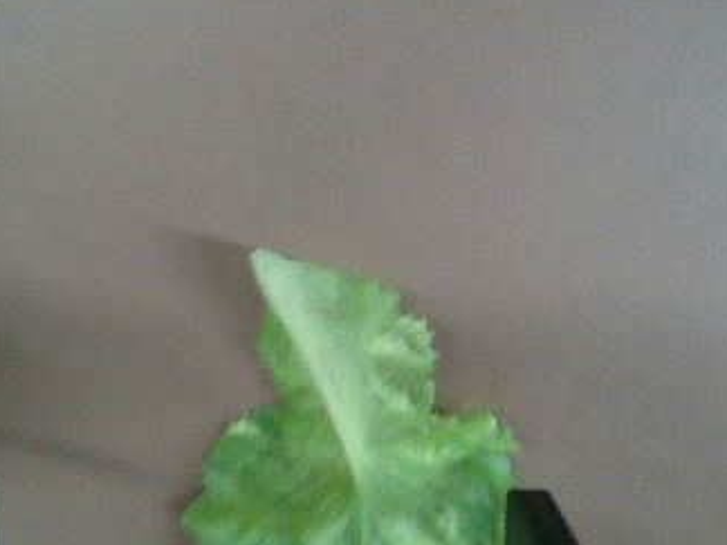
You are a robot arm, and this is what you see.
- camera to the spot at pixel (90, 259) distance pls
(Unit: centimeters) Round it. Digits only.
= 29
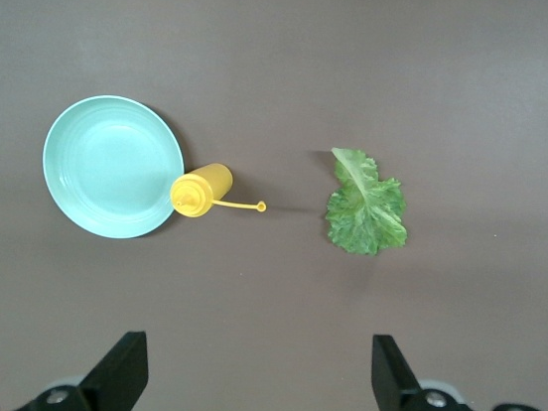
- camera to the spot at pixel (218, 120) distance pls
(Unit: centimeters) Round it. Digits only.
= 54
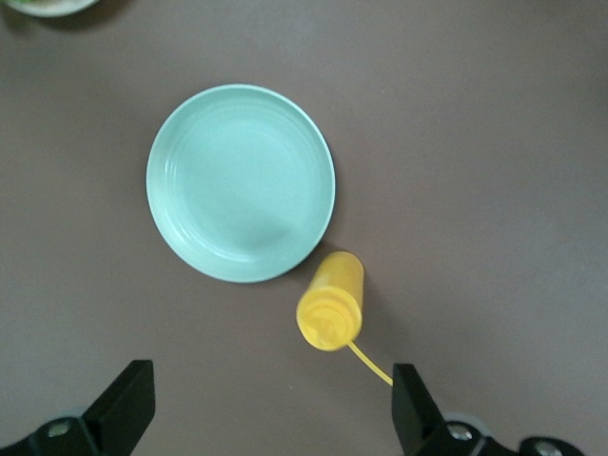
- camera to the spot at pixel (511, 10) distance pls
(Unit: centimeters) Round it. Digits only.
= 37
